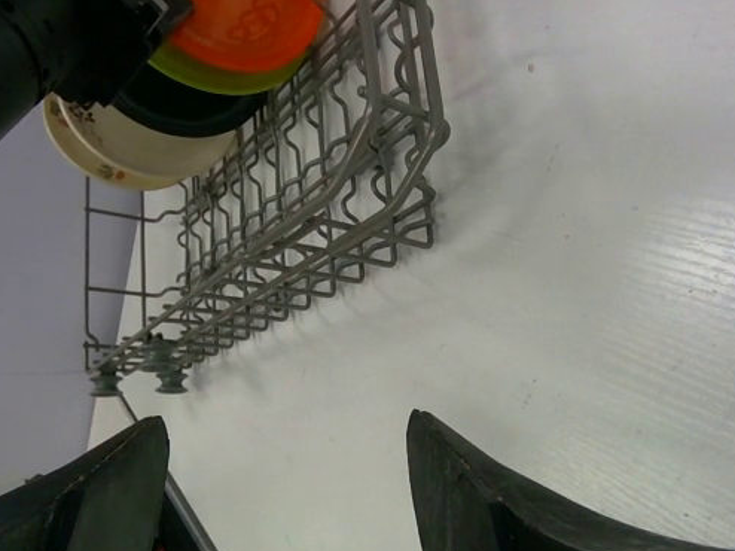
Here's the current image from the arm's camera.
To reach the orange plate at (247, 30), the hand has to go left.
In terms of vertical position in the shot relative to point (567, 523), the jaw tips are further up.
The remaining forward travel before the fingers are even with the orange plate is 309 millimetres.
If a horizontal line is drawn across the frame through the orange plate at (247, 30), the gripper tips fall below it.
